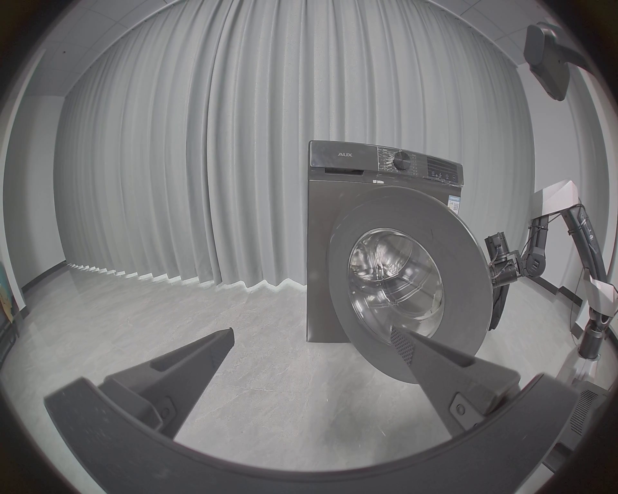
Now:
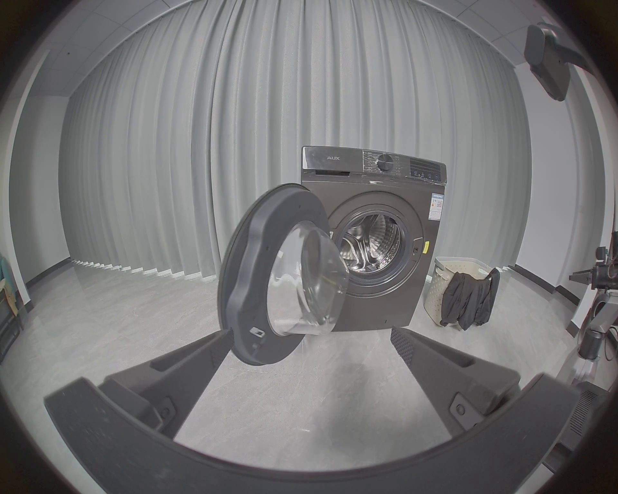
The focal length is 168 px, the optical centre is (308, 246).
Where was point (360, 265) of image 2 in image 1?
[367, 271]
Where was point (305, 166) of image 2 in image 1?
[313, 163]
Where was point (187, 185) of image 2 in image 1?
[182, 185]
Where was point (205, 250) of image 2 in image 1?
[202, 254]
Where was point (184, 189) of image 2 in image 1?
[179, 190]
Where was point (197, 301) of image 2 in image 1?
[194, 309]
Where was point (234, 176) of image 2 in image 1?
[232, 175]
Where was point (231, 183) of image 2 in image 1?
[229, 183]
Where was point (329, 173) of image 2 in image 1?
[340, 171]
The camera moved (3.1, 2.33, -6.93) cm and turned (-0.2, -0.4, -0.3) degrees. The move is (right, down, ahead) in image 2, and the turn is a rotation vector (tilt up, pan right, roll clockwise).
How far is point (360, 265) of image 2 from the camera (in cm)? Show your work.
In image 1: (367, 271)
Lens distortion: small
Without the rotation = (367, 271) rotated by (0.2, 0.4, 0.3) degrees = (368, 271)
Parallax in x = 368 - 360 = 8 px, too small to triangulate
Estimated depth ~ 88.1 cm
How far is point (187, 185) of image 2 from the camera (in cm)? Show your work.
In image 1: (182, 185)
Lens distortion: too large to triangulate
Estimated depth ~ 101.4 cm
